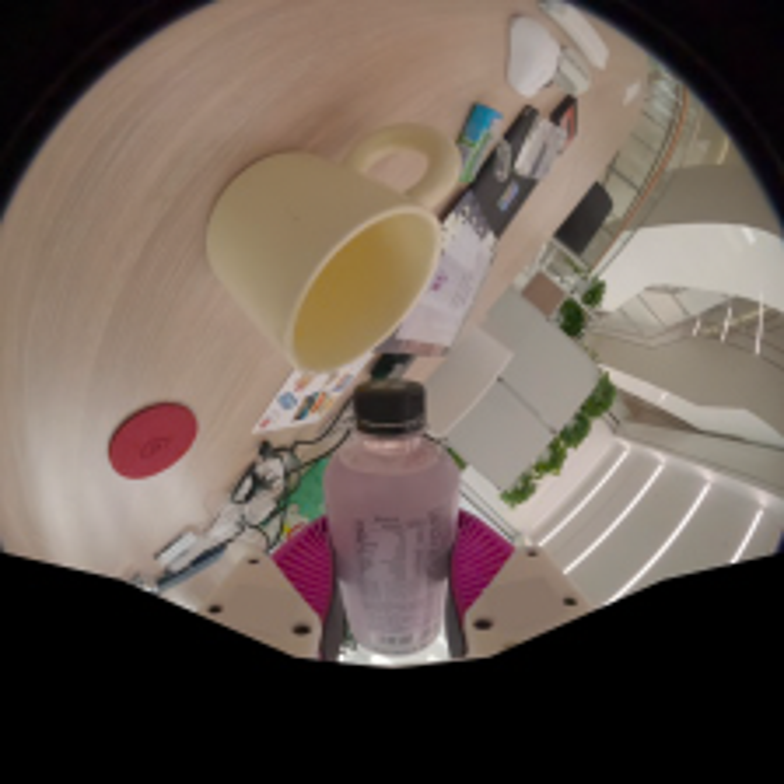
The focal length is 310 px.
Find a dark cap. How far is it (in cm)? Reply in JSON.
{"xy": [393, 407], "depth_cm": 9.9}
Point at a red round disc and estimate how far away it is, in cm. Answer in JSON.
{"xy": [152, 439], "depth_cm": 18.2}
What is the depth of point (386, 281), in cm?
16.4
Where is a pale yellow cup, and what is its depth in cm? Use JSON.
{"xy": [323, 253], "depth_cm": 9.3}
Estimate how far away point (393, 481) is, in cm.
9.5
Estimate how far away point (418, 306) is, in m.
0.367
